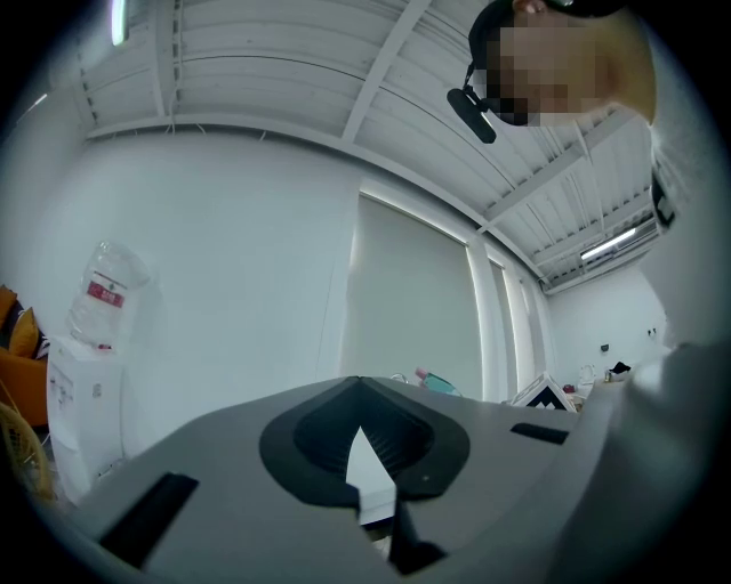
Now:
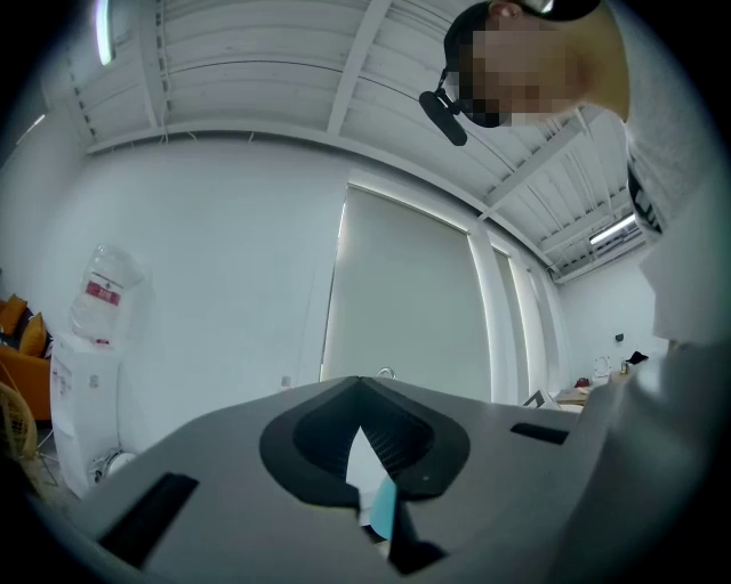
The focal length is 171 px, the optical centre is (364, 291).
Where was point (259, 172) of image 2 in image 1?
[273, 174]
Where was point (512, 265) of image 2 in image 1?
[505, 276]
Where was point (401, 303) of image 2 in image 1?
[406, 312]
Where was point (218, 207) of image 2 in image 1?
[231, 207]
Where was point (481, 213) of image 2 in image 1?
[480, 227]
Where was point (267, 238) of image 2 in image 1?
[284, 245]
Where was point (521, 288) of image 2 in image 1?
[513, 298]
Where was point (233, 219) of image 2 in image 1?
[248, 222]
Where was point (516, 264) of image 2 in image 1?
[510, 275]
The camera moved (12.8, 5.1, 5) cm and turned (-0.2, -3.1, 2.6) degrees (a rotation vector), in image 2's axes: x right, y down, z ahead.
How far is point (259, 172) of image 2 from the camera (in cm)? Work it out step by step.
Same point in image 1: (273, 174)
Lens distortion: too large to triangulate
Depth ≈ 99.9 cm
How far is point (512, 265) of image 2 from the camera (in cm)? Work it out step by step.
Same point in image 1: (505, 276)
Lens distortion: too large to triangulate
Depth ≈ 215.7 cm
